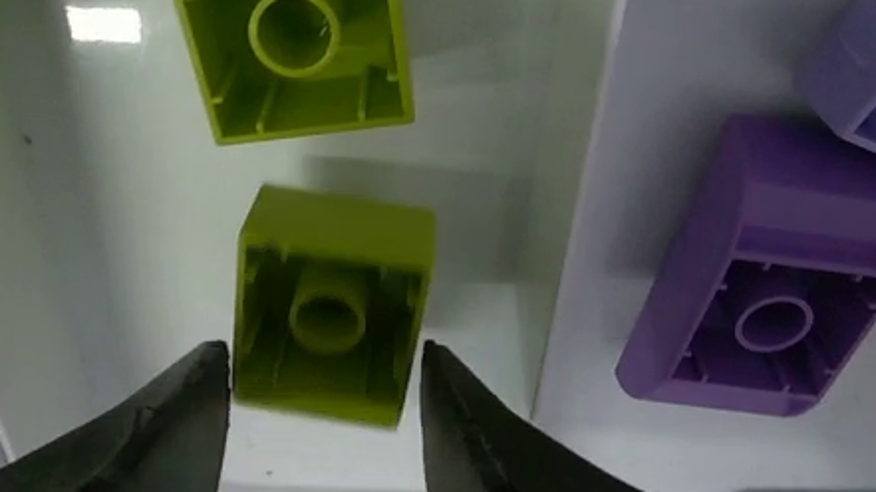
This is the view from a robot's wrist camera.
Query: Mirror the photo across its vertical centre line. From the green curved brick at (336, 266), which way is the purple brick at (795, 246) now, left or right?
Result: left
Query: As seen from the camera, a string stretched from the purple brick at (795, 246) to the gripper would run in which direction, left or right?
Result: left
